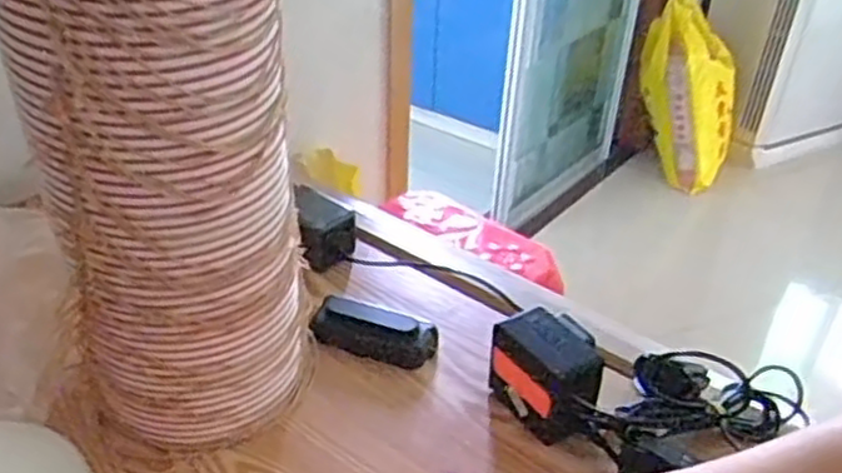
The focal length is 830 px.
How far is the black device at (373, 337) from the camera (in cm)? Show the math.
Endpoints: (312, 316), (438, 351)
Real span ≈ 11.1 cm
Span in pixels = √((438 − 312)² + (351 − 316)²) = 131 px
Depth = focal length × real span / span in pixels = 830 × 11.1 / 131 = 70.3 cm
